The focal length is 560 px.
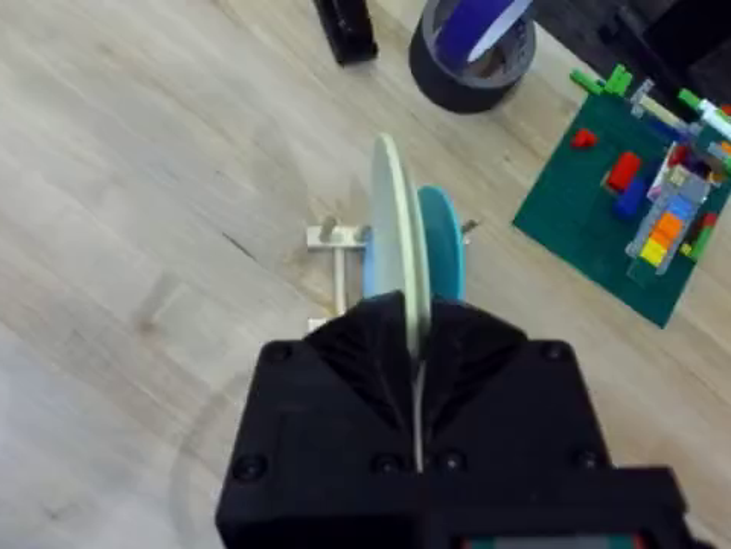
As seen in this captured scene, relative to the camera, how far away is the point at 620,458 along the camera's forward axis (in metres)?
0.437

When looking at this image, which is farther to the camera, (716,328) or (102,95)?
(716,328)

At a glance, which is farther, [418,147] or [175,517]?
[418,147]

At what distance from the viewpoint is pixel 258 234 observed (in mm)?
424

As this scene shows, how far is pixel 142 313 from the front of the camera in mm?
406

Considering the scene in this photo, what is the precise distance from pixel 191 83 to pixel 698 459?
1.666 feet

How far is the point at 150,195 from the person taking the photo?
418 millimetres

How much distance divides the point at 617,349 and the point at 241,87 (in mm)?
369

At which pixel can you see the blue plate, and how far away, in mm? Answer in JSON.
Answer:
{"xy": [440, 250], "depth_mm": 339}

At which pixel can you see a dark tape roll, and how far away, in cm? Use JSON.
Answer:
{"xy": [454, 92], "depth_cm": 42.8}

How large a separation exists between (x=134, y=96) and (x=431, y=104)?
0.227 m

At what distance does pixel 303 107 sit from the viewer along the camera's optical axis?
1.451 ft

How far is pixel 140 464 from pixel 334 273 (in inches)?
7.24

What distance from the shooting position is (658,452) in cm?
44.2

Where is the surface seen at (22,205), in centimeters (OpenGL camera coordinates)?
(-23.6, 4.8, -40.6)

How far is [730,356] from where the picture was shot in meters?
0.463

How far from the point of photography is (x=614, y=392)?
44.4cm

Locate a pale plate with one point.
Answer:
(393, 229)

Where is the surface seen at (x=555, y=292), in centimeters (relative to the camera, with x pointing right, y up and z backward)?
(15.7, -1.5, -45.0)

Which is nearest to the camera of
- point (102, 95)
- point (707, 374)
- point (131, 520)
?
point (131, 520)
